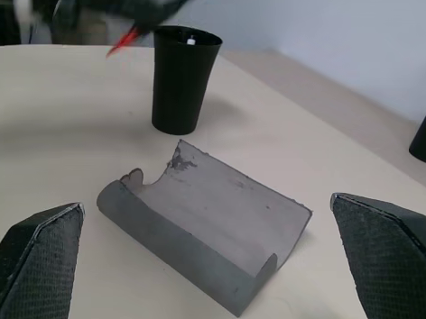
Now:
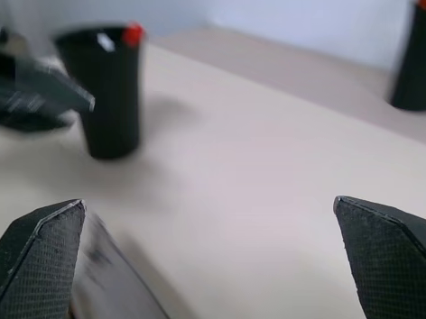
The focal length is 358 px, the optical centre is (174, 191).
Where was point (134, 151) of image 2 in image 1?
[189, 135]
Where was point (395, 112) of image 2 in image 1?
[413, 160]
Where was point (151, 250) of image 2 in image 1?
[187, 200]
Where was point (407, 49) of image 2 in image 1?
out of view
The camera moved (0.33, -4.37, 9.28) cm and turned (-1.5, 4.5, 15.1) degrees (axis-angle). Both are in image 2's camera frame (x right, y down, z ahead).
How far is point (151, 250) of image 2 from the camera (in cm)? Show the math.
Match in image 1: (187, 200)
Lens distortion: small
Without the rotation = (187, 200) rotated by (1.5, -4.5, -15.1) degrees = (160, 191)
Shift in y = 191 - 250 = -59 px
Pixels from centre = 191 - 191 = 0 px
Depth = (focal length * move down - pixels from centre * move ahead) / shift = (358 * (-4.37) - 0 * 9.28) / (-59) = (-1564.46 - 0) / (-59) = -1564.46 / (-59) = 26.5 cm
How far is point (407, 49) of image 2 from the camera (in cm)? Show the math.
Match in image 1: out of view, so can't triangulate
Depth: about 41.9 cm
